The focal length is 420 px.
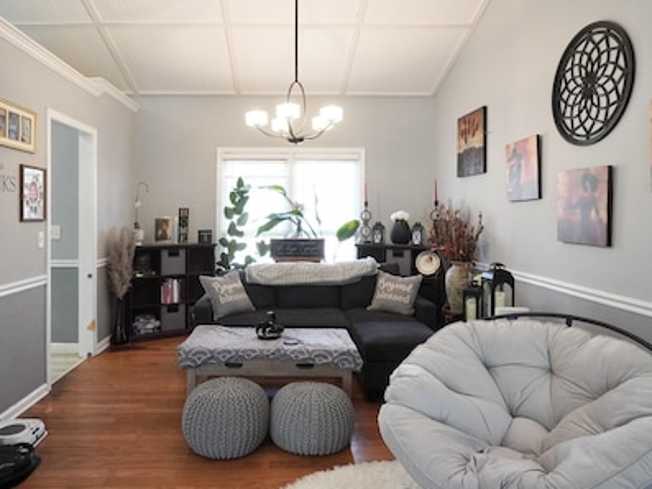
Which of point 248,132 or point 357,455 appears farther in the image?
point 248,132

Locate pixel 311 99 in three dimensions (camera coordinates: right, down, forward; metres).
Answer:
(-0.22, -1.93, 5.41)

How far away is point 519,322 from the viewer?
7.64 ft

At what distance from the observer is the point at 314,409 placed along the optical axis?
8.41 feet

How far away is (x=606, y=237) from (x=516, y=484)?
177 cm

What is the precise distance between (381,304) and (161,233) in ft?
9.46

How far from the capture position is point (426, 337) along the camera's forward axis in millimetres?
3383

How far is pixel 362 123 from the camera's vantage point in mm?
5514

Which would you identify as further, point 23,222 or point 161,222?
point 161,222

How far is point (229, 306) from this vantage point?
3940 mm

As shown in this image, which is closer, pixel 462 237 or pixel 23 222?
pixel 23 222

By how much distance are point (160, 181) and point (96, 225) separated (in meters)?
1.37

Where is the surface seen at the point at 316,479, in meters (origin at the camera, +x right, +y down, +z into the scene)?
(-0.07, 1.25, 2.33)

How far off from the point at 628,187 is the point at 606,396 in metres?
1.31

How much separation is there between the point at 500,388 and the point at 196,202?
4280 millimetres

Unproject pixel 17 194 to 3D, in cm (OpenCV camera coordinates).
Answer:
(-229, -37, 288)

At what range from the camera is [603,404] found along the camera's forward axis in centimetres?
185

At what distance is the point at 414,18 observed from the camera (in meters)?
4.13

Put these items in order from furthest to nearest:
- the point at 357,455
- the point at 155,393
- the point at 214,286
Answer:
the point at 214,286 → the point at 155,393 → the point at 357,455

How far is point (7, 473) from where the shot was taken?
2.16 meters

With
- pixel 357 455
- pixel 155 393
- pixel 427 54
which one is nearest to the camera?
pixel 357 455

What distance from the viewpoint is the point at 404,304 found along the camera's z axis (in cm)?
414

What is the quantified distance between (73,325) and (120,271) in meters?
0.77
